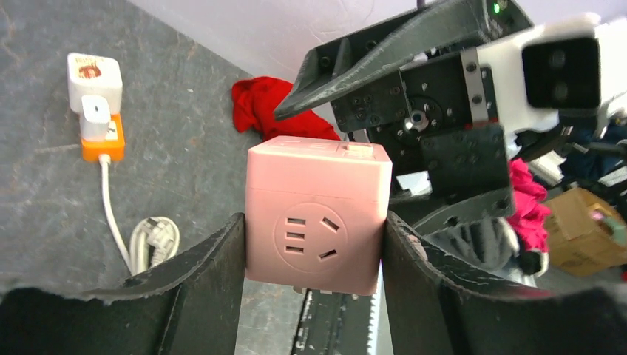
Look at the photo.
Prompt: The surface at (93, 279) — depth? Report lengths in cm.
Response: 36.3 cm, roughly.

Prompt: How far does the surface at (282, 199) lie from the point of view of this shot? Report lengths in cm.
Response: About 12.8 cm.

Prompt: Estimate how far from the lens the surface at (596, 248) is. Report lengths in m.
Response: That's 2.114 m.

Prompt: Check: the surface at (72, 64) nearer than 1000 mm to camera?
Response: Yes

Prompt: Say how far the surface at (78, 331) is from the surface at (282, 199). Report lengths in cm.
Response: They're about 8.6 cm apart.

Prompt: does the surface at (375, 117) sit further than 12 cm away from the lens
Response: Yes

